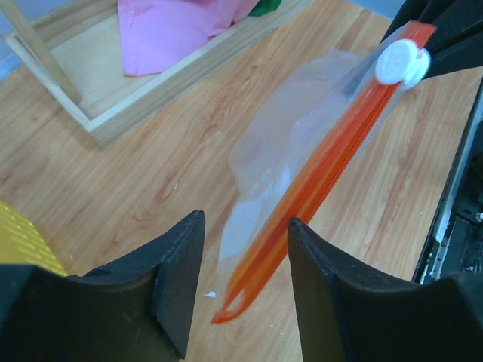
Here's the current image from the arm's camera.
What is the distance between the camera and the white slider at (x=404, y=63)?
Approximately 0.098 metres.
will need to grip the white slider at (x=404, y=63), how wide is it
The white slider at (x=404, y=63): about 0.016 metres.
